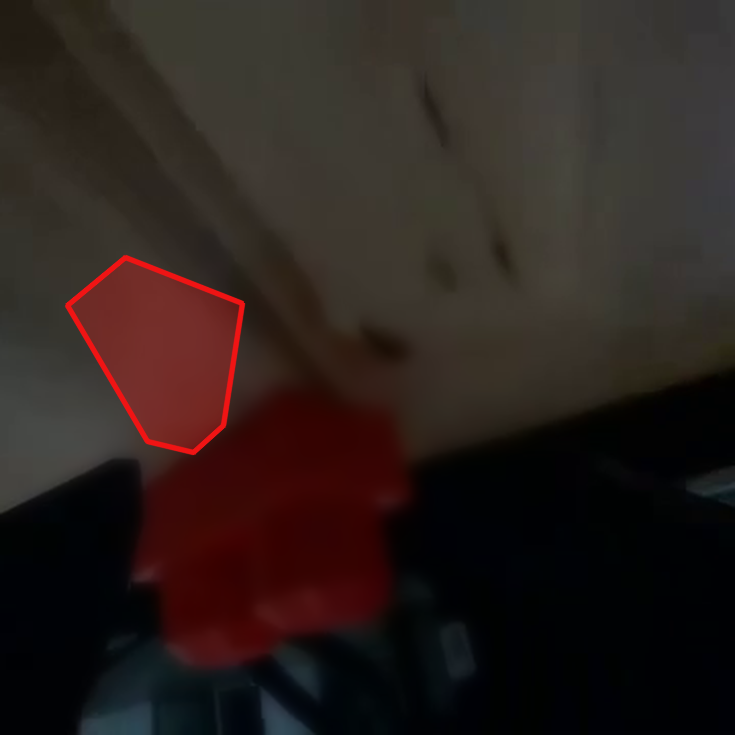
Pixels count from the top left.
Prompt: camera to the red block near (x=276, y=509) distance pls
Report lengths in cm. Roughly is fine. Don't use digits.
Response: twelve centimetres

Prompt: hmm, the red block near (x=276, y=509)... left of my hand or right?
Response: left

